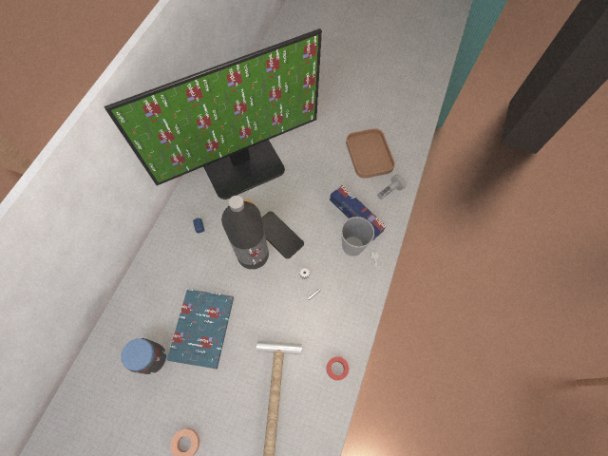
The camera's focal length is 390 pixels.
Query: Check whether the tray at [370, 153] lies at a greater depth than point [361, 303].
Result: Yep.
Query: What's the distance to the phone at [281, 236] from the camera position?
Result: About 109 centimeters.
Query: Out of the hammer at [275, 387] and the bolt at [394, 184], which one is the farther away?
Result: The bolt.
